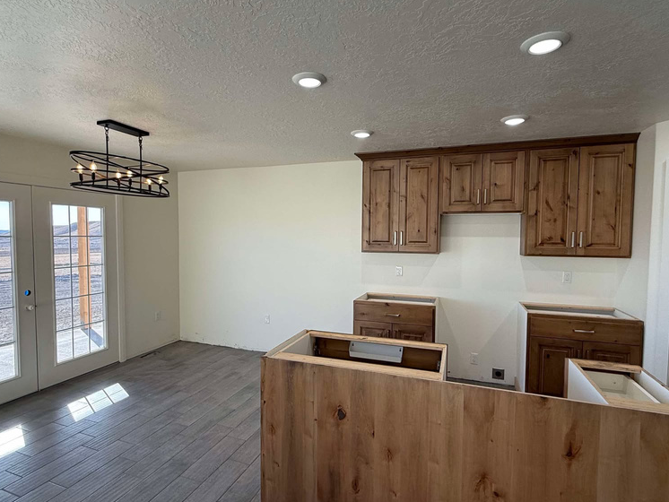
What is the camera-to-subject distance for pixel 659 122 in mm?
2806

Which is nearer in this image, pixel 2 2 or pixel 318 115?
pixel 2 2

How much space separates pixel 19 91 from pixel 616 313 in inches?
200

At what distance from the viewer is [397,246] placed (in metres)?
3.82

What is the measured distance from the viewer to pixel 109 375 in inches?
153

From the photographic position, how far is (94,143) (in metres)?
3.46

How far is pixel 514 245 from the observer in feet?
12.2

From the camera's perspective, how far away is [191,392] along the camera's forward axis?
354cm

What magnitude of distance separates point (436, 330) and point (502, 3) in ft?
10.1

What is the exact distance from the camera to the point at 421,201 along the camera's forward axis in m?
3.72

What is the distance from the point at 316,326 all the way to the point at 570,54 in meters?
3.68

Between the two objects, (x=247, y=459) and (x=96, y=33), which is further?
(x=247, y=459)

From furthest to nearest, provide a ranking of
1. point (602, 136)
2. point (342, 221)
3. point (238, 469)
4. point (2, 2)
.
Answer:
point (342, 221) > point (602, 136) > point (238, 469) > point (2, 2)

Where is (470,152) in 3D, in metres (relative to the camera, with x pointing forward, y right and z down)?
(3.53, 1.34, -0.98)

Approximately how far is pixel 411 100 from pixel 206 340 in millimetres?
4350

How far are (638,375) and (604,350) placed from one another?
4.49ft

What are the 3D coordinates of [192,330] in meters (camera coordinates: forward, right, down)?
(5.18, -2.17, 1.20)

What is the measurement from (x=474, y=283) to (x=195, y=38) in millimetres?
3433

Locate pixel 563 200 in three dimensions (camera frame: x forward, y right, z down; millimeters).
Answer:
(3317, 2120, -469)

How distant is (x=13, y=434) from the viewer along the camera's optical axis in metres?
2.70

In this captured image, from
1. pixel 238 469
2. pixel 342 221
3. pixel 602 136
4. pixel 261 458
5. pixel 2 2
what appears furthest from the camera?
pixel 342 221

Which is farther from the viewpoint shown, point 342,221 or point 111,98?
point 342,221

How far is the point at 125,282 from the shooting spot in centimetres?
429
